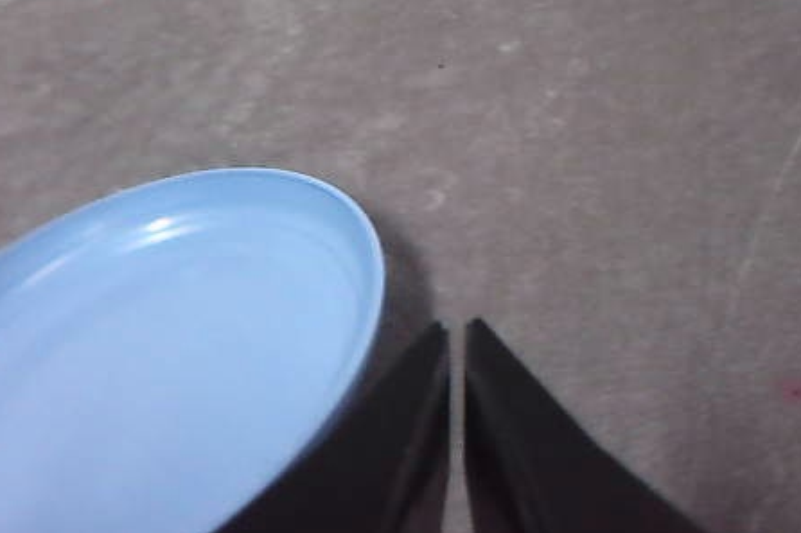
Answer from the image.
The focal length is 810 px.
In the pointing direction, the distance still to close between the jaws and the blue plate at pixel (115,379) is 5.9 in.
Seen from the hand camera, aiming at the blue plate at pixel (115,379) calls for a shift down.
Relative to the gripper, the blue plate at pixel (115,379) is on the left.
